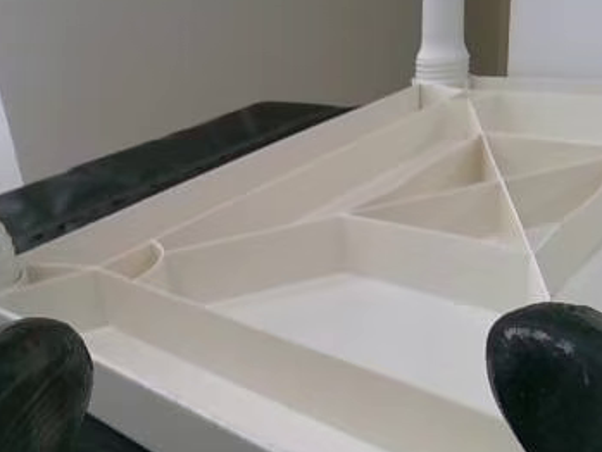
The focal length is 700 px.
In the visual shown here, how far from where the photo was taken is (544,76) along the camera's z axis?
23.63 inches

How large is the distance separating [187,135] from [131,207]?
36.3cm

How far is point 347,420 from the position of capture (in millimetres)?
217

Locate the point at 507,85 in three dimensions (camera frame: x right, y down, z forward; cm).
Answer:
(17.2, -11.7, 61.3)

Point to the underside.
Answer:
[369, 295]

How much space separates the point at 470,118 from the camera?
1.932 ft

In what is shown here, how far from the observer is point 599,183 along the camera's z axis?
432 mm

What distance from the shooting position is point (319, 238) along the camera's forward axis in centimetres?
35.3

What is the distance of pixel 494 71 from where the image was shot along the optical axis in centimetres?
62.7

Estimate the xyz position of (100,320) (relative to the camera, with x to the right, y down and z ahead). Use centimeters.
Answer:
(-9.4, 4.4, 31.8)

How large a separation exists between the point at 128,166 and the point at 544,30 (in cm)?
37.4

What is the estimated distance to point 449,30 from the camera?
615mm

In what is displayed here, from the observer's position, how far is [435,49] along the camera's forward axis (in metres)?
0.618
